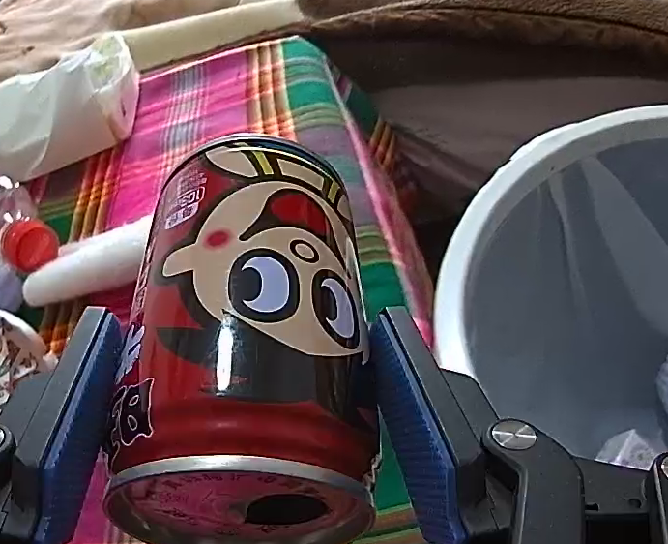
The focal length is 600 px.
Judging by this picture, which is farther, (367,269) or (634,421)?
(634,421)

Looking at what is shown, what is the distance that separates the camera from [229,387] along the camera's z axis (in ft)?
0.297

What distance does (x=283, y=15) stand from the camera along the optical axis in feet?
1.934

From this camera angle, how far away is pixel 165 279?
0.349 ft

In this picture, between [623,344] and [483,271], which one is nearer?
[483,271]

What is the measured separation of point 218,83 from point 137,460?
39.5 centimetres

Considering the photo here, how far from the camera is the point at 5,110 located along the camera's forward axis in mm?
389

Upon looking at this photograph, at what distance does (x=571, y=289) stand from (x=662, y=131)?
0.332 ft

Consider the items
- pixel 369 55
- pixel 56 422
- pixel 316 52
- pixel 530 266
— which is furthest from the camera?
pixel 369 55

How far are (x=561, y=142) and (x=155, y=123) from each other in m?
0.287

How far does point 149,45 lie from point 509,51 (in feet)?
1.338

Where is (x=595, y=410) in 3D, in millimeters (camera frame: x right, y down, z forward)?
(160, 88, 331)

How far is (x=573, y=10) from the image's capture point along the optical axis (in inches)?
18.18

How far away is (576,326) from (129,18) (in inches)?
29.06

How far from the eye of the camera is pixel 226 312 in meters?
0.098

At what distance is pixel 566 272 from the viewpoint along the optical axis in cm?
31.7

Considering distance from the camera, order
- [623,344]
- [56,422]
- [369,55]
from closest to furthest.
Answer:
[56,422], [623,344], [369,55]

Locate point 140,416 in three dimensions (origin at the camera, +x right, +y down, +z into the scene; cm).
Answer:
(-3.0, 2.4, 9.1)

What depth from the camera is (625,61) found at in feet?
1.534

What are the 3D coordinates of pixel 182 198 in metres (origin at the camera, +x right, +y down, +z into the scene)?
(-0.032, -0.015, 0.122)

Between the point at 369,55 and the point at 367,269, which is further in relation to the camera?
the point at 369,55

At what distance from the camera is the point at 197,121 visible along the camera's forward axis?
0.406 m

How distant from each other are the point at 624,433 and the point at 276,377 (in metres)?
0.279
